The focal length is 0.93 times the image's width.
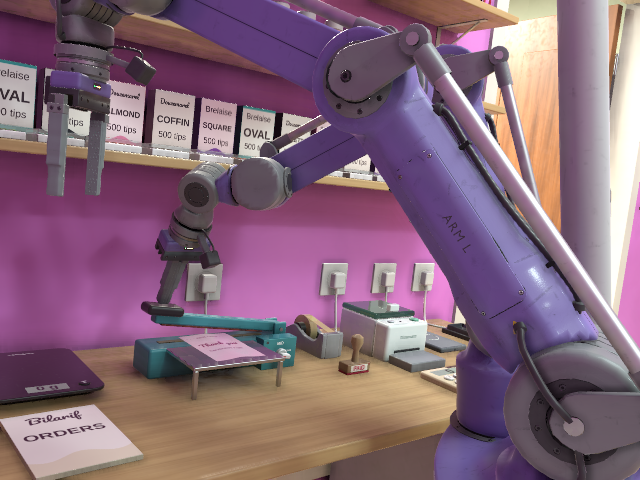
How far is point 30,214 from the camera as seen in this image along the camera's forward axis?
108.1 centimetres

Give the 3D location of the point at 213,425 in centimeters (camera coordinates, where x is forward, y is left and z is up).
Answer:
(89.3, 15.9, -27.7)

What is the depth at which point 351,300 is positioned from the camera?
5.244 feet

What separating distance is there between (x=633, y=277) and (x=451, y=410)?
1.924 meters

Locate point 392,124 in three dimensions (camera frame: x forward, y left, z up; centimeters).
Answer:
(53.7, -6.5, 10.4)

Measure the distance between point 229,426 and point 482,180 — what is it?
56.8 cm

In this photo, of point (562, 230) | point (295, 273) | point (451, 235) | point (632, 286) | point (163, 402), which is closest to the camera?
point (451, 235)

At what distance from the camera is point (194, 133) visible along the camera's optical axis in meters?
1.199

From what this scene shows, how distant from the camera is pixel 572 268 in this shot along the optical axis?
44.3 cm

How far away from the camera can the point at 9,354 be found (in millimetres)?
1048

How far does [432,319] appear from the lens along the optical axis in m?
1.803

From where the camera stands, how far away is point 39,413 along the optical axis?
2.790 feet

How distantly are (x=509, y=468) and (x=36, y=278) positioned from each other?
2.976 ft

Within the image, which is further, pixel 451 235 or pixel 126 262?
pixel 126 262

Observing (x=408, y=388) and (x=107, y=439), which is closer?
(x=107, y=439)

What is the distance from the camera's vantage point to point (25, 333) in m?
1.105

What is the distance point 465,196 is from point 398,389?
70.3 cm

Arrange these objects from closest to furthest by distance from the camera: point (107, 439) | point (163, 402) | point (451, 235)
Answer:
point (451, 235) → point (107, 439) → point (163, 402)

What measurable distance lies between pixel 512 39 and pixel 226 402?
8.257ft

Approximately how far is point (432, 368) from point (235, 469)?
2.071 ft

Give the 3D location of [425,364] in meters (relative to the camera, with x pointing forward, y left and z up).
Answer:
(1.276, -0.225, -0.266)

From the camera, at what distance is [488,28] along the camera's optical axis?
1610 mm

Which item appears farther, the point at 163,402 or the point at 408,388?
the point at 408,388
